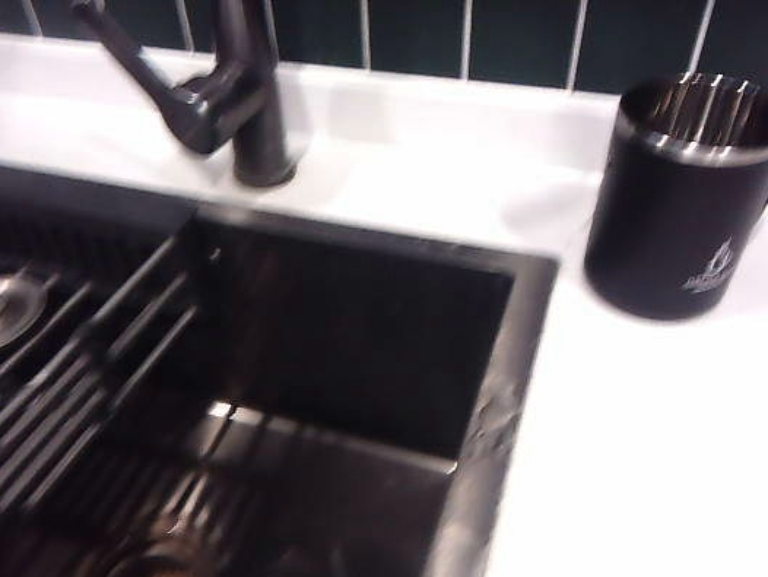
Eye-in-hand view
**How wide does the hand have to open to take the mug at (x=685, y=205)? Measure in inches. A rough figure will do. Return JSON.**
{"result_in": 3}

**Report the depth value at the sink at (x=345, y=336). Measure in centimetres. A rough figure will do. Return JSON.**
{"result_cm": 50}

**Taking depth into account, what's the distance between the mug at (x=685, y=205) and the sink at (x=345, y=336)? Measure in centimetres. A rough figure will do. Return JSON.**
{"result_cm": 26}

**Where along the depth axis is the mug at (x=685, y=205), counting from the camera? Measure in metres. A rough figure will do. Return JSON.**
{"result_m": 0.33}

